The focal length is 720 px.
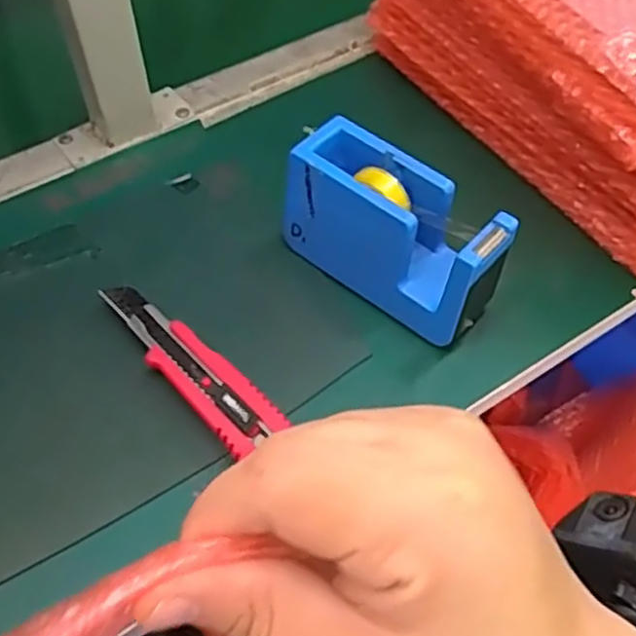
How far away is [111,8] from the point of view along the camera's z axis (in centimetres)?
45.3

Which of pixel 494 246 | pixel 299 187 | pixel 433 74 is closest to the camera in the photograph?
pixel 494 246

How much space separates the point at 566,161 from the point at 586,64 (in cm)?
7.7

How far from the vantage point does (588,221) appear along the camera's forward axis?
484mm

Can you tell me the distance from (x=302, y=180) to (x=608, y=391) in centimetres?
71.0

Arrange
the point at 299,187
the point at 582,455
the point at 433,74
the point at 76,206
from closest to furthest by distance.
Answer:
1. the point at 299,187
2. the point at 76,206
3. the point at 433,74
4. the point at 582,455

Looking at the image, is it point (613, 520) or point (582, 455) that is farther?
point (582, 455)

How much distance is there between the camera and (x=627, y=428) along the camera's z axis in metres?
0.94

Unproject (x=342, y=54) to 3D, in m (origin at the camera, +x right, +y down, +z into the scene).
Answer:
(0.019, -0.213, 0.596)

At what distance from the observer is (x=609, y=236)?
0.48 metres

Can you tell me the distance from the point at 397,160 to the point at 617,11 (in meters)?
0.15

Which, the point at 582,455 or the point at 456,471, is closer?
the point at 456,471

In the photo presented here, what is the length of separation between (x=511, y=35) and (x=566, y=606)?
387mm

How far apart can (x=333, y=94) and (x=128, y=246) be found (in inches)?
8.53

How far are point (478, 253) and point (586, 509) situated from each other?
0.16m

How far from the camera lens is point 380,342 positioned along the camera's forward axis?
43.4 cm

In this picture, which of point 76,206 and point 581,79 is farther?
point 76,206

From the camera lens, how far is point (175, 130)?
1.784 ft

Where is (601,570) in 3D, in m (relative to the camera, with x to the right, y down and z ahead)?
(0.091, 0.082, 0.232)

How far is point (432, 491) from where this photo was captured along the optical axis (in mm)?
148

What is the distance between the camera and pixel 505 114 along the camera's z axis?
501 millimetres

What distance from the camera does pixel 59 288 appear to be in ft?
1.46

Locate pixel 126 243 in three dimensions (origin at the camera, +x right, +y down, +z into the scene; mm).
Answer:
(-124, -47, 467)
